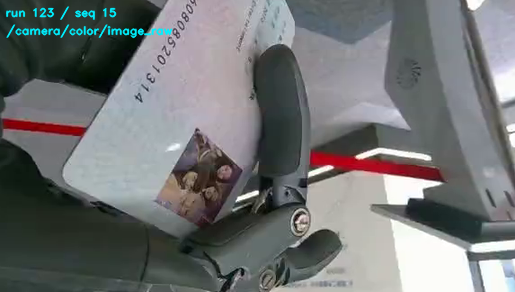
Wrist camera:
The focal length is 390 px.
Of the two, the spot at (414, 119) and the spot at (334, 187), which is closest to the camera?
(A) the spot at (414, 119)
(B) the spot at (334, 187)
A
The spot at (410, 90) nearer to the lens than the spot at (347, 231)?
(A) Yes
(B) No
A
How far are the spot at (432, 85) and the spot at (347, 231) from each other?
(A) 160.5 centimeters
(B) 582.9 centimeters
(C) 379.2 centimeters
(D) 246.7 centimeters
D
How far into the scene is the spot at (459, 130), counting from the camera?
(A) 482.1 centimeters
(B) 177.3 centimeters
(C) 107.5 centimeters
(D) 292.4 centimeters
C
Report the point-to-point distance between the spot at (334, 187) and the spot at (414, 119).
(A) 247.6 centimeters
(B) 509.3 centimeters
A
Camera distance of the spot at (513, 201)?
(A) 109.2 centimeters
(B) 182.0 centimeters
A
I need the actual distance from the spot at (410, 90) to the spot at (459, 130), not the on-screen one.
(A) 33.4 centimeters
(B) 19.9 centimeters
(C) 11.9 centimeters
B
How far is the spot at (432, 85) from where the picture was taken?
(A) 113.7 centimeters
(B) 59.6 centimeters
A
